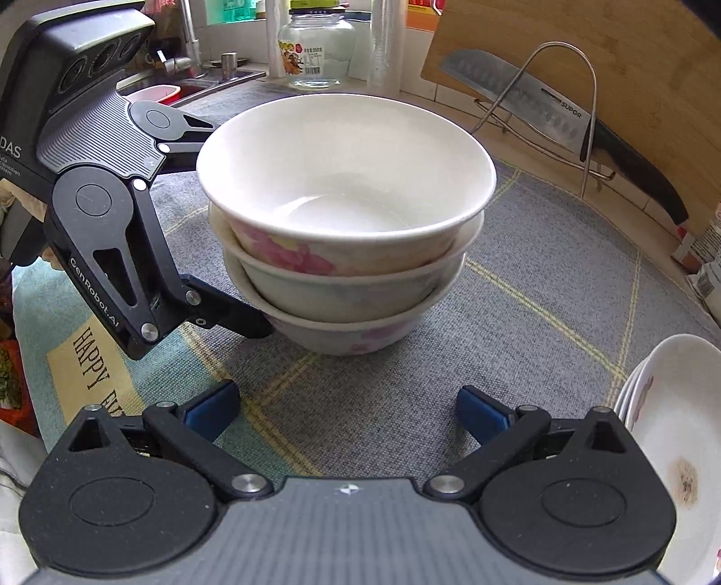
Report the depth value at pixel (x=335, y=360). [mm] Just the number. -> 159
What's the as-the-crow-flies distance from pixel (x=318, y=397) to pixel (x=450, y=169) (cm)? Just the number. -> 11.4
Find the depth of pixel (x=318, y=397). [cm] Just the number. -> 14.7
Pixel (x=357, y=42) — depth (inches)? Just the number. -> 16.0
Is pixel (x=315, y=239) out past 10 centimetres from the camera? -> No.
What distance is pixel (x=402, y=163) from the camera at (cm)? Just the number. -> 14.7
